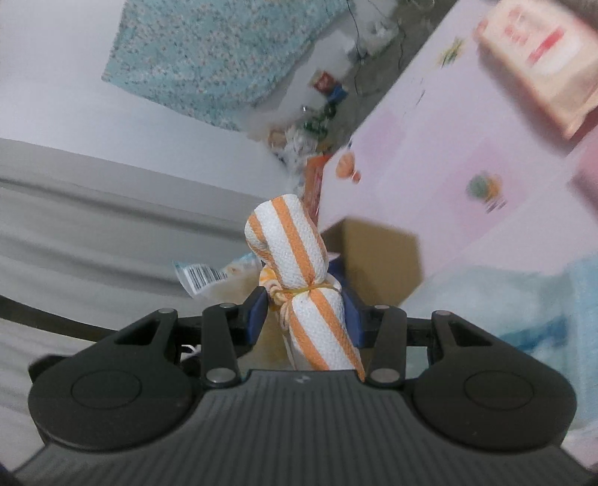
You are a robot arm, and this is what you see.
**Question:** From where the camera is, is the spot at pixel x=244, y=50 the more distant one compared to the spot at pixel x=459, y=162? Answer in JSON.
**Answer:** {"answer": true}

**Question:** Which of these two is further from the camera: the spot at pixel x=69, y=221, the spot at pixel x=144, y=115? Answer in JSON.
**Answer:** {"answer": "spot at pixel x=144, y=115"}

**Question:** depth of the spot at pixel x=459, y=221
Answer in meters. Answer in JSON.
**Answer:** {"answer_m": 0.31}

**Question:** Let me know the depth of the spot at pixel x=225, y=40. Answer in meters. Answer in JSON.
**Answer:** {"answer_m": 1.34}

